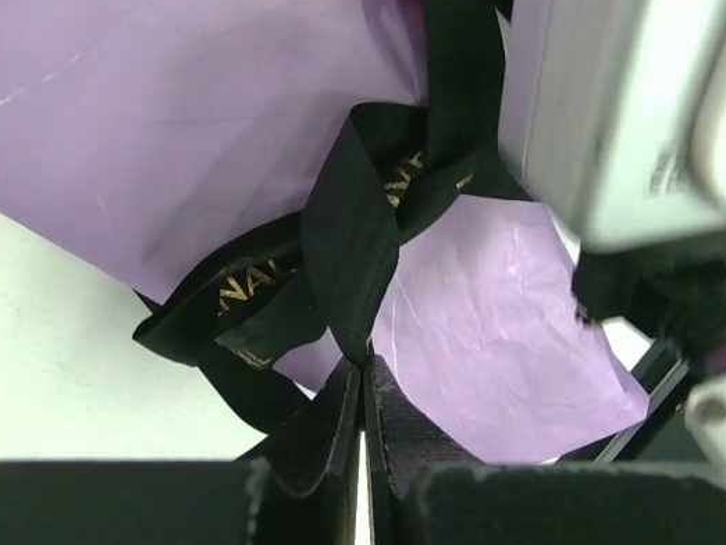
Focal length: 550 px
Input: is the spot at (591, 56) behind the spot at (60, 132) depth-wise
Format: JSON
Output: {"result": false}
Input: Report the depth value at the spot at (650, 256). Use centimetres. Format: JSON
Output: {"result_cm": 7.2}
Input: Has the spot at (593, 43) got more than 15 cm of space between it and the camera? Format: JSON
Output: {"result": false}
Input: Estimate the true distance between the spot at (486, 156) and the spot at (415, 184). Use centimetres. Format: JSON
Output: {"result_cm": 2.6}
Input: Answer this for the image: the spot at (415, 184) closer to the camera than the spot at (654, 462)? Format: JSON
Output: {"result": true}
Input: How far is the spot at (486, 156) from where the picture was taken? Use centimetres. Format: JSON
Output: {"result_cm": 18.5}
Input: need distance the spot at (654, 462) to the spot at (591, 56)
Use centimetres. Format: JSON
Output: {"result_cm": 29.0}
